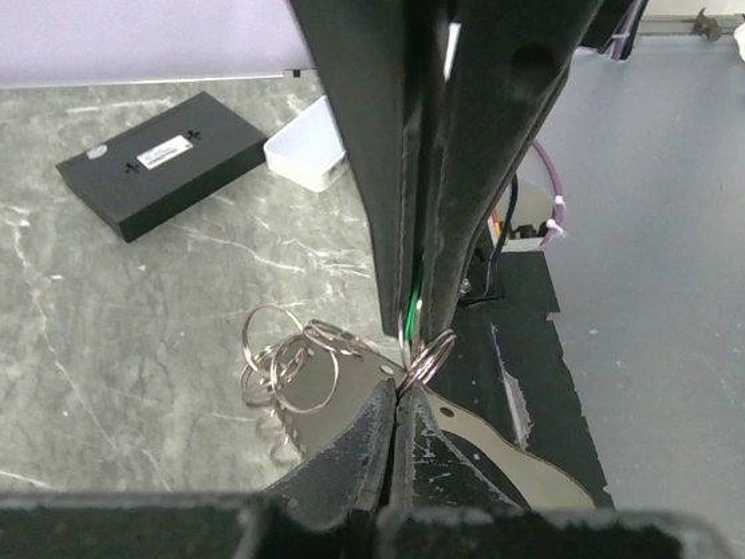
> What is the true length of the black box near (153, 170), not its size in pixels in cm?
15.9 cm.
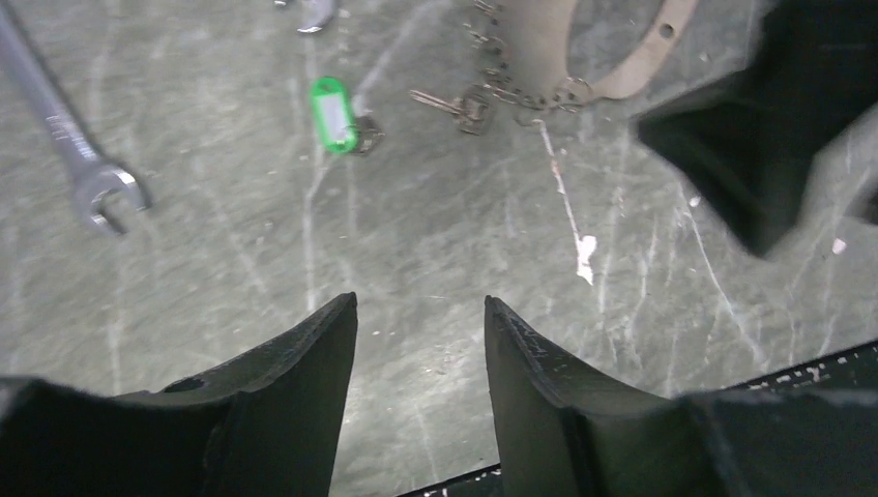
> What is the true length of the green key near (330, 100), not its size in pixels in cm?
4.9 cm.
